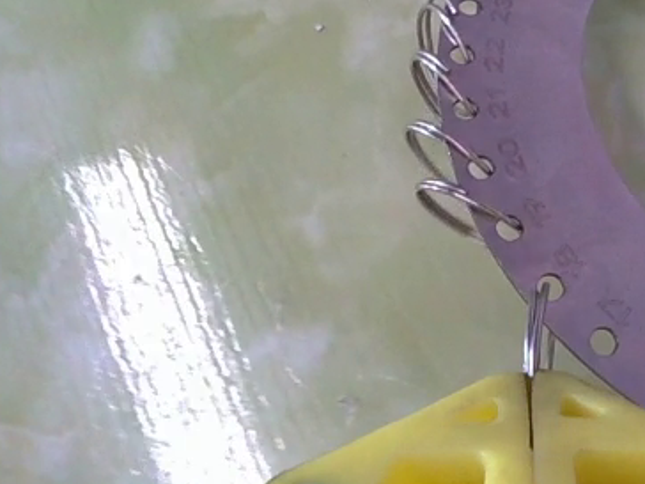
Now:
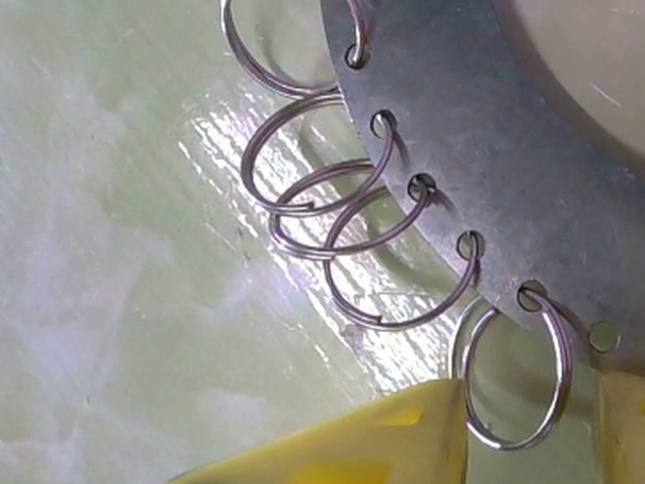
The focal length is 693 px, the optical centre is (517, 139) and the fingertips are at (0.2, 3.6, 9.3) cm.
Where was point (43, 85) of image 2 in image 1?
[155, 140]
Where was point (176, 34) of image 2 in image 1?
[277, 141]
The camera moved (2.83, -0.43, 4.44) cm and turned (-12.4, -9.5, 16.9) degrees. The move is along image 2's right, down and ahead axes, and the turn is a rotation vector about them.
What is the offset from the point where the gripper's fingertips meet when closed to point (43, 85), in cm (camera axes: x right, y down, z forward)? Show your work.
Match in image 1: (155, 140)
Lens distortion: small
Corrected for the turn = (155, 140) rotated by (12.4, 9.5, -16.9) degrees = (281, 79)
Parallax in x = 281 - 43 = 238 px
Pixels from centre = 281 - 517 = -236 px
Depth = (focal length * move right - pixels from centre * move ahead) / parallax = (693 * 2.83 - (-236) * 4.44) / 238 = (1961.19 - (-1047.84)) / 238 = 3009.03 / 238 = 12.6 cm
Right of the camera = (x - centre x) * depth / focal length = (43 - 517) * 12.6 / 693 = -8.6 cm
Down from the camera = (y - centre y) * depth / focal length = (85 - 139) * 12.6 / 693 = -1.0 cm
Offset = (right, down, depth) - fingertips = (-8.6, -1.0, 12.6) - (0.2, 3.6, 9.3) = (-8.8, -4.6, 3.3) cm
Between the fingers? no
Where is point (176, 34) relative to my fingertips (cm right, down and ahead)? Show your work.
Match in image 1: (277, 141)
Lens distortion: small
Corrected for the turn = (277, 141) rotated by (12.4, 9.5, -16.9) degrees = (385, 46)
Parallax in x = 385 - 176 = 209 px
Pixels from centre = 385 - 517 = -132 px
Depth = (focal length * move right - pixels from centre * move ahead) / parallax = (693 * 2.83 - (-132) * 4.44) / 209 = (1961.19 - (-586.08)) / 209 = 2547.27 / 209 = 12.2 cm
Right of the camera = (x - centre x) * depth / focal length = (176 - 517) * 12.2 / 693 = -6.0 cm
Down from the camera = (y - centre y) * depth / focal length = (34 - 139) * 12.2 / 693 = -1.8 cm
Offset = (right, down, depth) - fingertips = (-6.0, -1.8, 12.2) - (0.2, 3.6, 9.3) = (-6.2, -5.4, 2.9) cm
Between the fingers? no
